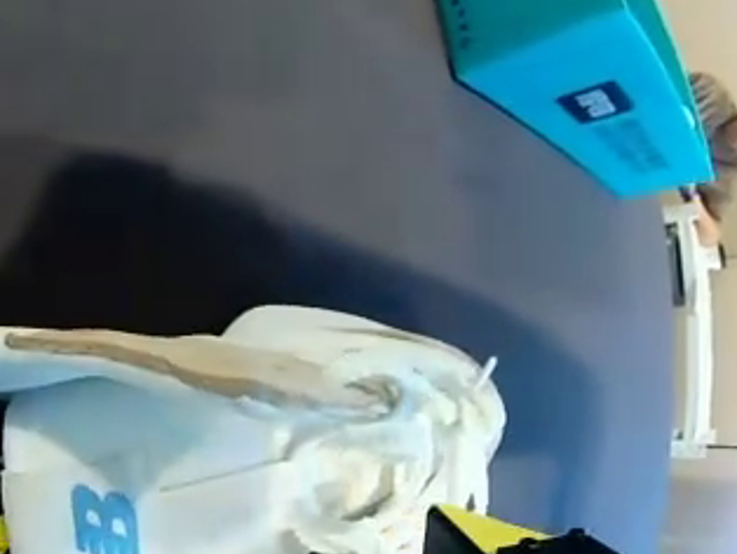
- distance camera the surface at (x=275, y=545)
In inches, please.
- The depth is 3.9 in.
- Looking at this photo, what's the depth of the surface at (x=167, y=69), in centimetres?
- It's 18.7 cm away.
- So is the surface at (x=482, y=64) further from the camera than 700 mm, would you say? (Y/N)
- N
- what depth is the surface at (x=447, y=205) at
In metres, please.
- The surface at (x=447, y=205) sits about 0.302 m away.
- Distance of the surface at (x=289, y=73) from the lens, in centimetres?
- It's roughly 23.2 cm from the lens.
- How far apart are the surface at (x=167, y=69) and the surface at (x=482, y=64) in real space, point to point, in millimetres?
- The distance is about 220 mm.
